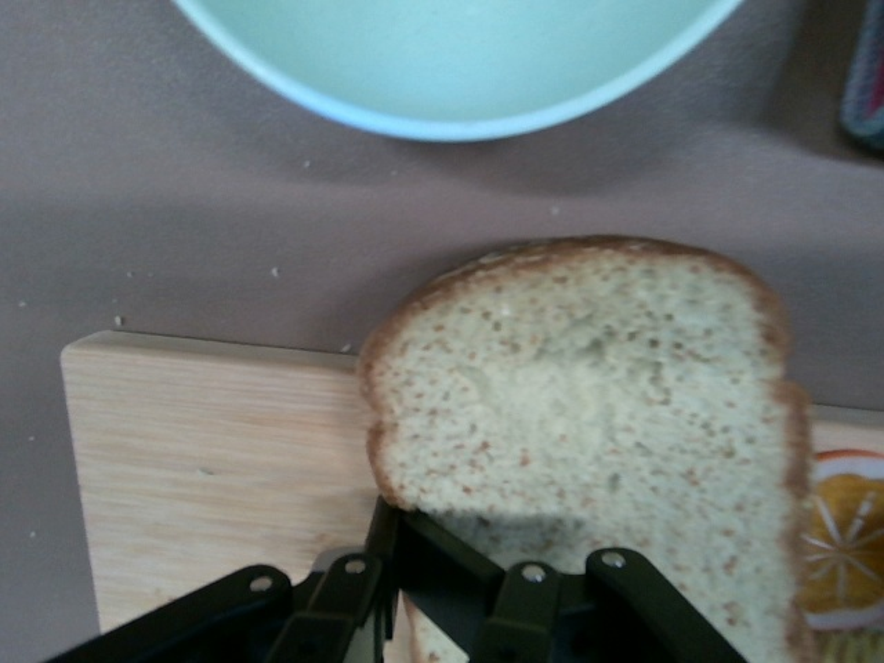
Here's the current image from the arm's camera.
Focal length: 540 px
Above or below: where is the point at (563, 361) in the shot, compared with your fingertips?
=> In the shot, the point at (563, 361) is above the fingertips.
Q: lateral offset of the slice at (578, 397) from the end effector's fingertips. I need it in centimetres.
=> 4.2 cm right, roughly.
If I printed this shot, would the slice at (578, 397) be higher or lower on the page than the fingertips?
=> In the shot, the slice at (578, 397) appears higher than the fingertips.
